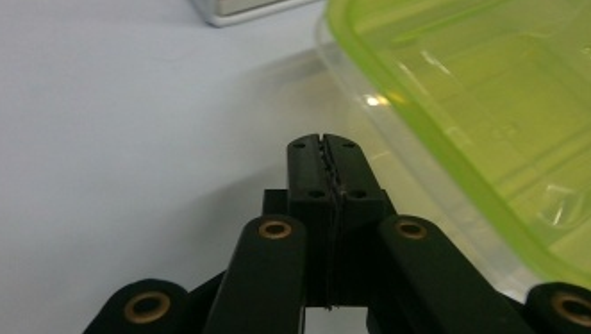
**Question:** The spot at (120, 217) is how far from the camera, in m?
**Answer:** Roughly 0.125 m from the viewpoint.

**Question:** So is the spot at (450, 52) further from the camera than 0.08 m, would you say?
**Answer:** Yep.

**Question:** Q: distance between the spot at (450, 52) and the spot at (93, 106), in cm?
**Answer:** Approximately 16.2 cm.

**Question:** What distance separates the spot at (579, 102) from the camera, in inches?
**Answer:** 7.3 in.

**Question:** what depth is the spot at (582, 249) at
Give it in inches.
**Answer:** I'd say 5.8 in.

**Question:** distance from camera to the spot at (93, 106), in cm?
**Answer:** About 14.5 cm.

